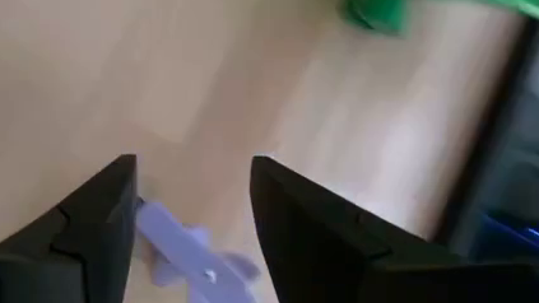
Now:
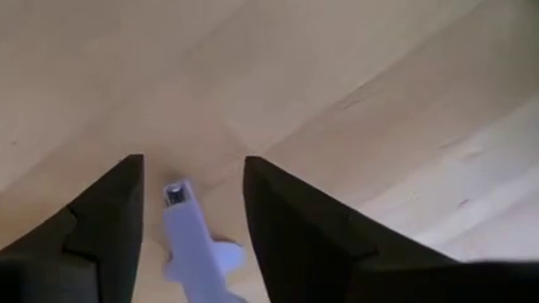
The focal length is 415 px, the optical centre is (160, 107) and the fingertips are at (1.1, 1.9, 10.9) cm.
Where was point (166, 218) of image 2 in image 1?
[142, 219]
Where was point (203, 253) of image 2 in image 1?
[182, 235]
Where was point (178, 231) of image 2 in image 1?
[152, 230]
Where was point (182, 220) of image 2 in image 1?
[157, 220]
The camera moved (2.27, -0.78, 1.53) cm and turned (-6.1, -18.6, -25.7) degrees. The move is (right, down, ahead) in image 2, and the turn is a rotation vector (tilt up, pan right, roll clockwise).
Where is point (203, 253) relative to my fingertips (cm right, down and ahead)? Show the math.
Match in image 1: (182, 235)
Lens distortion: small
Corrected for the turn = (182, 235) rotated by (6.1, 18.6, 25.7) degrees = (266, 221)
Shift in x = 266 - 203 = 63 px
Pixels from centre = 266 - 160 = 106 px
Depth = (focal length * move right - pixels from centre * move ahead) / shift = (415 * 2.27 - 106 * 1.53) / 63 = (942.05 - 162.18) / 63 = 779.87 / 63 = 12.4 cm
Right of the camera = (x - centre x) * depth / focal length = (203 - 160) * 12.4 / 415 = 1.3 cm
Down from the camera = (y - centre y) * depth / focal length = (253 - 107) * 12.4 / 415 = 4.4 cm
Offset = (right, down, depth) - fingertips = (1.3, 4.4, 12.4) - (1.1, 1.9, 10.9) = (0.2, 2.5, 1.5) cm
Between the fingers? no
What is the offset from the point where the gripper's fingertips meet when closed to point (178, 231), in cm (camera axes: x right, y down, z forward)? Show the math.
Match in image 1: (152, 230)
Lens distortion: small
Corrected for the turn = (152, 230) rotated by (6.1, 18.6, 25.7) degrees = (240, 201)
Shift in x = 240 - 178 = 62 px
Pixels from centre = 240 - 160 = 80 px
Depth = (focal length * move right - pixels from centre * move ahead) / shift = (415 * 2.27 - 80 * 1.53) / 62 = (942.05 - 122.4) / 62 = 819.65 / 62 = 13.2 cm
Right of the camera = (x - centre x) * depth / focal length = (178 - 160) * 13.2 / 415 = 0.6 cm
Down from the camera = (y - centre y) * depth / focal length = (231 - 107) * 13.2 / 415 = 3.9 cm
Offset = (right, down, depth) - fingertips = (0.6, 3.9, 13.2) - (1.1, 1.9, 10.9) = (-0.5, 2.0, 2.3) cm
Between the fingers? no
